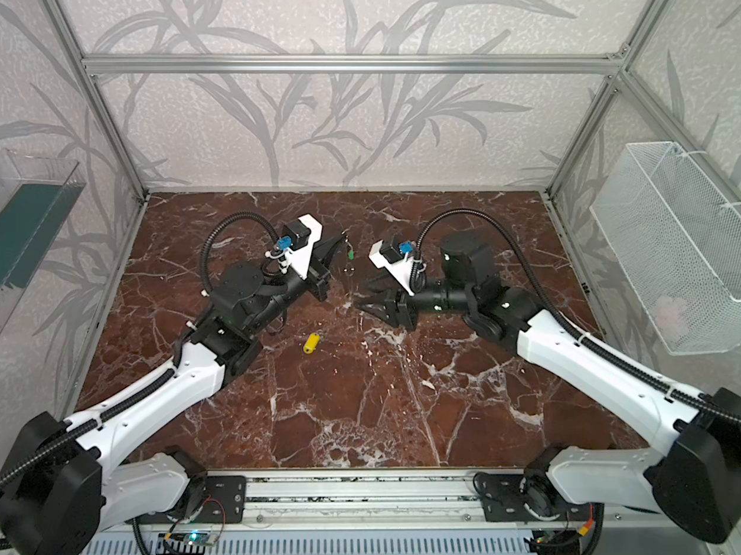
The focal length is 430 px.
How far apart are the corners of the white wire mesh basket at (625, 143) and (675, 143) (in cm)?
9.7
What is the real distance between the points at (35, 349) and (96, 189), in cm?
40.1
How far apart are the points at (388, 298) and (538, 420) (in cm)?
45.2
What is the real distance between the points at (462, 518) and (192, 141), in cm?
102.0
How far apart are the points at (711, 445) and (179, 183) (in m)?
1.213
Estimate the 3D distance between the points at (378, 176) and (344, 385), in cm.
60.3
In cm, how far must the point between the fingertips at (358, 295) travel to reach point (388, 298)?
8.7
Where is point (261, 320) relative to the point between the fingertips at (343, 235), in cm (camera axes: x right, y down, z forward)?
-11.9, 12.0, -7.9
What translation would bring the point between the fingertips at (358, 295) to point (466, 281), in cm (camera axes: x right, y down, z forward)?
14.5, -3.8, -12.2
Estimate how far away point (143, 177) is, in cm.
123.0
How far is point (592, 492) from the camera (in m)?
0.582
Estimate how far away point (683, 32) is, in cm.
83.8
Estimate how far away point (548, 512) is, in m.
0.667
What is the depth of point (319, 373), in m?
0.906
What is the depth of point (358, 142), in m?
1.164
